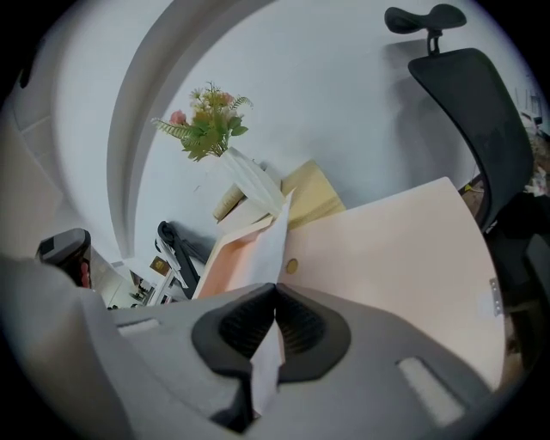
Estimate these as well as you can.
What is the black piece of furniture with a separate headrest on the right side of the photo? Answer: an office chair
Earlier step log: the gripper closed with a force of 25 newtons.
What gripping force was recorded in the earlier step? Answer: 25 newtons
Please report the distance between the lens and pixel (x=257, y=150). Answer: I'd say 0.493 m.
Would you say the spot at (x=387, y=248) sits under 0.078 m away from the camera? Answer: No.
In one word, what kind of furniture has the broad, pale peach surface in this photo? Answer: desk
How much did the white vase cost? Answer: The photo can't show what the vase cost, so I can't tell.
